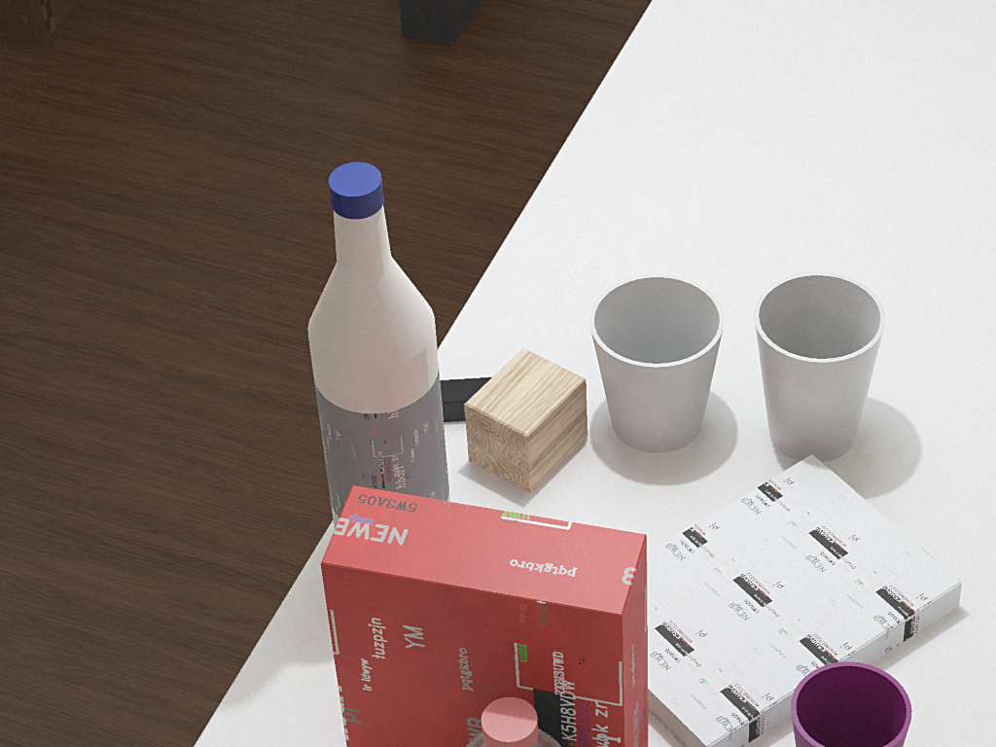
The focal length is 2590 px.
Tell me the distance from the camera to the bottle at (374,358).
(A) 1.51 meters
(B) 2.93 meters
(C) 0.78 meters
A
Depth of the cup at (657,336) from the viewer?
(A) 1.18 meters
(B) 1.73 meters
B
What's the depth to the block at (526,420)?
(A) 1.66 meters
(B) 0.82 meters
A
